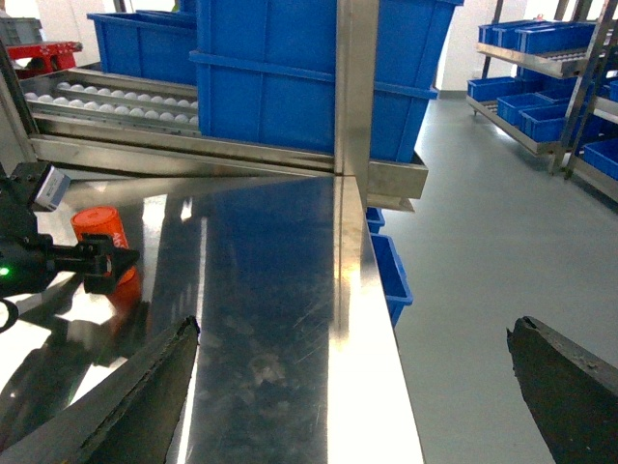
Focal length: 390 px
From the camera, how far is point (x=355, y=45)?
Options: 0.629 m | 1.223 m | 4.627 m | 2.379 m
0.629 m
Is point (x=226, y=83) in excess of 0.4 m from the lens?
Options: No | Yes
Yes
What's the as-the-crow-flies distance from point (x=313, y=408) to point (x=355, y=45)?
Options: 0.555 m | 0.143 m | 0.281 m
0.555 m
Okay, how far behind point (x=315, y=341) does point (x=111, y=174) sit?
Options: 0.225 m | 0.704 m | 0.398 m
0.398 m
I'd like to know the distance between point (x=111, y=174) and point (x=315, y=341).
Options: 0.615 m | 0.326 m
0.615 m
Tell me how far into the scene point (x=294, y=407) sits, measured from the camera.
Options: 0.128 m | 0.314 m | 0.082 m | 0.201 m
0.314 m
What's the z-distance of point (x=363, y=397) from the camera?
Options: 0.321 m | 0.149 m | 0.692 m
0.321 m
